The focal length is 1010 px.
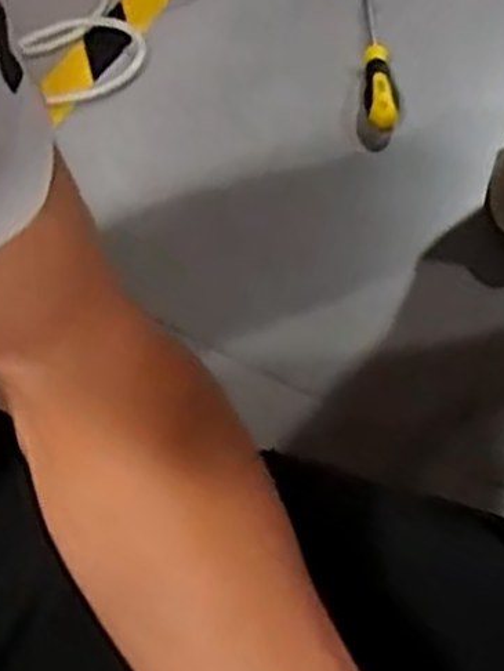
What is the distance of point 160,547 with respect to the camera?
0.327 meters

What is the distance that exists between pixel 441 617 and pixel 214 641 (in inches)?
5.42

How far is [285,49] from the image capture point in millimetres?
1007

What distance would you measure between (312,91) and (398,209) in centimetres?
15.8

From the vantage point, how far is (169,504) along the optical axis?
1.084 ft

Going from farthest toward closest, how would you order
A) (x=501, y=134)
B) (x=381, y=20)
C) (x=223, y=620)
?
(x=381, y=20) → (x=501, y=134) → (x=223, y=620)

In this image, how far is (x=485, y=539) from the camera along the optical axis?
44.6cm

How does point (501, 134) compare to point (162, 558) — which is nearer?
point (162, 558)

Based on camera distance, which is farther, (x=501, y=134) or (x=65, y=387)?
(x=501, y=134)

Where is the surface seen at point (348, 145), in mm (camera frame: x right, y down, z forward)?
(92, -180, 947)

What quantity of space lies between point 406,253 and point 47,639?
22.13 inches

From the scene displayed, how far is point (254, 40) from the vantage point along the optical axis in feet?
3.360

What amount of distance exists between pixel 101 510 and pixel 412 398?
1.665 ft

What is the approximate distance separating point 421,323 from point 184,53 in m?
0.378

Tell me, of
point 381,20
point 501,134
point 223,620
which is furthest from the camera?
point 381,20

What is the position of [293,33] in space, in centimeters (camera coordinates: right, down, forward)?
(4.2, -30.6, 101.8)

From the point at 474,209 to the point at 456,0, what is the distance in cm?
27.8

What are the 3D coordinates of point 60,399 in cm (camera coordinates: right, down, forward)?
(-6.4, 2.1, 34.8)

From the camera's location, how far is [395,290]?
876 mm

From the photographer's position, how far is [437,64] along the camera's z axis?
39.38 inches

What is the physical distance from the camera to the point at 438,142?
3.085 ft

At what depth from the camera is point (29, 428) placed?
14.46 inches
